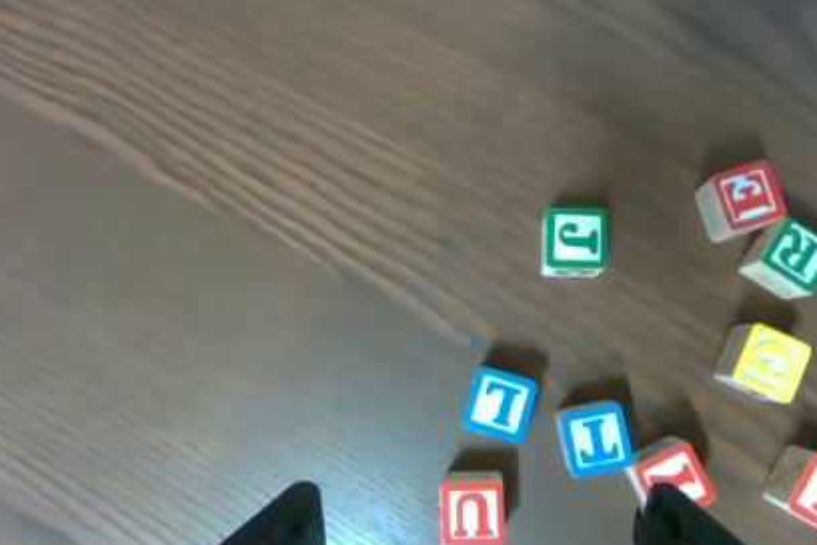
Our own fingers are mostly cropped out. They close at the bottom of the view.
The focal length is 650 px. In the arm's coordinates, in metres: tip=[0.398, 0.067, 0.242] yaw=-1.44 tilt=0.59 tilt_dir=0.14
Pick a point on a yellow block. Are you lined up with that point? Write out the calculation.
Yellow block: at (765, 359)
Where the gripper would land: (475, 422)
Error right in the image ≈ 0.138 m
Error up in the image ≈ 0.030 m
Image right, in the arm's axes = (cos(yaw), sin(yaw)) = (cos(-1.44), sin(-1.44)) = (0.130, -0.991)
Image up, in the arm's axes = (-sin(yaw), cos(yaw)) = (0.991, 0.130)
Move = error right · image right + error up · image up = 0.138 · (0.130, -0.991) + 0.030 · (0.991, 0.130) = (0.048, -0.133) m
New position = tip + move = (0.398, 0.067) + (0.048, -0.133) = (0.446, -0.066) m
Length of the move = √(0.048² + (-0.133)²) = 0.141 m
Lined up (within 0.02 m)? 0.141 ≥ 0.02, so no
